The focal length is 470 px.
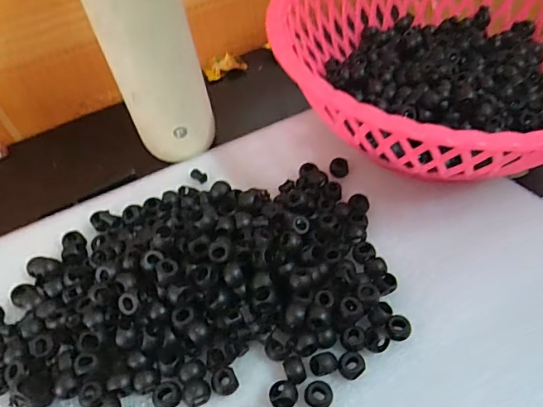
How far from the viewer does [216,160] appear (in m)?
0.447

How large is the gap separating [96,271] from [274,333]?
13.4 centimetres

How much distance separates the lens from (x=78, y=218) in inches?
16.25

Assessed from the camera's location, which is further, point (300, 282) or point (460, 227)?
point (460, 227)

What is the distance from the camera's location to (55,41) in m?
0.456

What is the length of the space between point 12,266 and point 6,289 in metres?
0.021

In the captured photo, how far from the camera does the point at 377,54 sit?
461 mm

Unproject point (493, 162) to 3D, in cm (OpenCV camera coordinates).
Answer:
(15.6, -2.9, 31.7)

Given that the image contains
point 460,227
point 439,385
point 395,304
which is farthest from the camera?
point 460,227

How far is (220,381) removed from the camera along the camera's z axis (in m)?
0.303

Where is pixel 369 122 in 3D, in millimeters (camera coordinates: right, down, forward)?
(68, -55, 319)

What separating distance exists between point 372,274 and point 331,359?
0.235ft

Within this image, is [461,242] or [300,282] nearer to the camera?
[300,282]

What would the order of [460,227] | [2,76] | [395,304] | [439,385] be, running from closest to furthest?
1. [439,385]
2. [395,304]
3. [460,227]
4. [2,76]

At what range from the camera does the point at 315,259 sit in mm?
335

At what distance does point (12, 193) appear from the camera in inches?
19.41

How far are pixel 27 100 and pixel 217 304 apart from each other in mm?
302

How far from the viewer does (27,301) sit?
13.97 inches

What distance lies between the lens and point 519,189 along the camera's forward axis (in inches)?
15.11

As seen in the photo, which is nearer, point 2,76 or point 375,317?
point 375,317

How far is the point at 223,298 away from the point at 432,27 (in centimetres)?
37.7

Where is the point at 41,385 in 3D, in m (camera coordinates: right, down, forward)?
(-0.147, 0.118, 0.314)

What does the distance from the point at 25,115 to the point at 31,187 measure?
70mm
